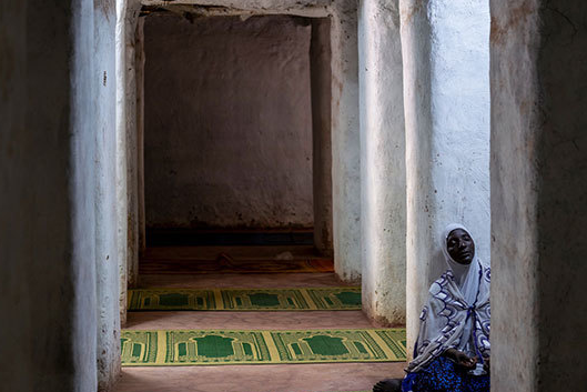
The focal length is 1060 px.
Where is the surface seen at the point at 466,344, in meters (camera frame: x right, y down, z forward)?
(1.05, 0.90, 6.39)

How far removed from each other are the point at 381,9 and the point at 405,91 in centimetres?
131

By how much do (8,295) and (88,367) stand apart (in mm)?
2459

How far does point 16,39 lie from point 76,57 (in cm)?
195

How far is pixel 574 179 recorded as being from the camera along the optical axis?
14.0 feet

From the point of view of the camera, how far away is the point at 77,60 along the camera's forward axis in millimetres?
4278

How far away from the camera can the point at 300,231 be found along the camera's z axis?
54.3ft

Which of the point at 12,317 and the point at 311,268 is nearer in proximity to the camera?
the point at 12,317

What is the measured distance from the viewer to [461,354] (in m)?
6.33

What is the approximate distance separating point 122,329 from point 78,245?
15.1ft

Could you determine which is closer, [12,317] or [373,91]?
[12,317]

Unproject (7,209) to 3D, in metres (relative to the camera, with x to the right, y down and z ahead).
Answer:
(-0.59, 0.03, 2.25)

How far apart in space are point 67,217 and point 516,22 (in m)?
2.01

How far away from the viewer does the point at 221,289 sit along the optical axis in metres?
11.0

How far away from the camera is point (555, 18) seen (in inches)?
166

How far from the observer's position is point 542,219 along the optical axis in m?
4.26

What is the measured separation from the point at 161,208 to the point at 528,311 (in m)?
13.0

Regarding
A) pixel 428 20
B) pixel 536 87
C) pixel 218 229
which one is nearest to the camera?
pixel 536 87

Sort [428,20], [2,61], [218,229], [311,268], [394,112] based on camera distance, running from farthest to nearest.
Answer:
[218,229], [311,268], [394,112], [428,20], [2,61]

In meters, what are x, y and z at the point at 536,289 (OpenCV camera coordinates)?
(0.99, 0.38, 4.28)

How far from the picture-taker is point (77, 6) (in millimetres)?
4253

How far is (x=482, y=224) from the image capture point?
278 inches

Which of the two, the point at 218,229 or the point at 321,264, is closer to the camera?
the point at 321,264
